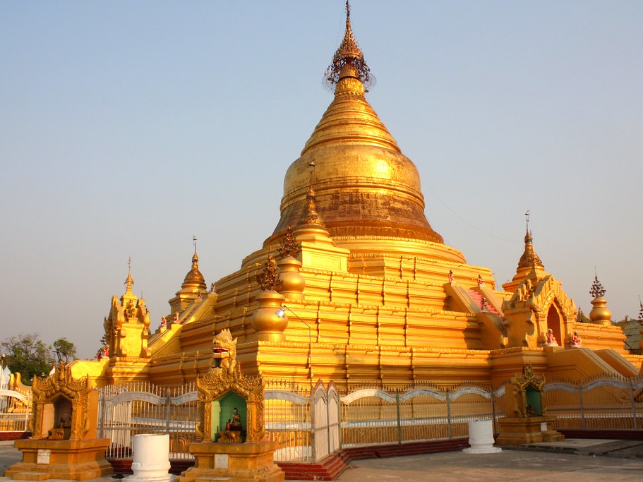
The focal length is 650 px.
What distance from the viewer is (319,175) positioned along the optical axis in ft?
102

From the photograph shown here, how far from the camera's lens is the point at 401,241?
27.6 meters

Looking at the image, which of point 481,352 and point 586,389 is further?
point 481,352

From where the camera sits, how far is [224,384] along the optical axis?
11066 mm

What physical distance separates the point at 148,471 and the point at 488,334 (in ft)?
52.2

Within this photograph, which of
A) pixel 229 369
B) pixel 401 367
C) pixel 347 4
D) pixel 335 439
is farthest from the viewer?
pixel 347 4

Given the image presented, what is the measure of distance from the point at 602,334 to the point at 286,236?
540 inches

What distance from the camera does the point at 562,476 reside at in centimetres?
1064

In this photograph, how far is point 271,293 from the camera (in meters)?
19.8

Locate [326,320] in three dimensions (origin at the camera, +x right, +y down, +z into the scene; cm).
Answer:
(16, 264, 2163)

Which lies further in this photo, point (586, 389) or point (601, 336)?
point (601, 336)

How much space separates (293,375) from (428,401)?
4084mm

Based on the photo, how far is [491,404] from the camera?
17.9 m

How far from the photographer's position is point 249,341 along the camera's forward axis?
20.0 meters

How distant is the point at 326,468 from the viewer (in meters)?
11.0

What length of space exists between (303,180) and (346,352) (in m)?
13.6

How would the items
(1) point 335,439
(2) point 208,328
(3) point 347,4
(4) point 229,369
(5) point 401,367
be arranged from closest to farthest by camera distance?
(4) point 229,369, (1) point 335,439, (5) point 401,367, (2) point 208,328, (3) point 347,4

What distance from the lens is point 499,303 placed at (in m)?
26.5

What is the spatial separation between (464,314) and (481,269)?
537 cm

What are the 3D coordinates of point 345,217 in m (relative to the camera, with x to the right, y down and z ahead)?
(1.07, -1.07, 29.17)

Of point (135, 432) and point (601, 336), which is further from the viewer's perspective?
point (601, 336)

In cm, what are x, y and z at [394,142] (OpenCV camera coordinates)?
(379, -515, 3398)

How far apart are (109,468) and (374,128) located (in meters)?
23.9
